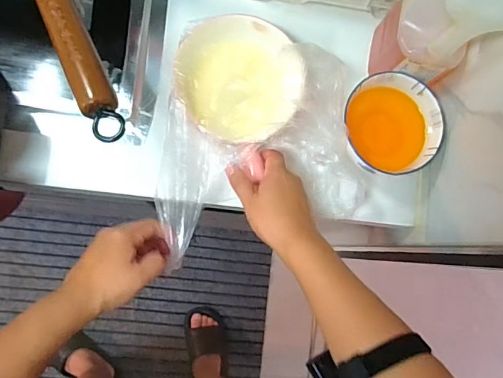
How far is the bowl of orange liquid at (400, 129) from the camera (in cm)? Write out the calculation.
Endpoints: (394, 71), (394, 175)
Physical size ≈ 12.9 cm
Size in the image = 175 − 71 = 104 px
Focal length ≈ 440 px
Depth = focal length × physical size / size in the image = 440 × 12.9 / 104 = 54.6 cm
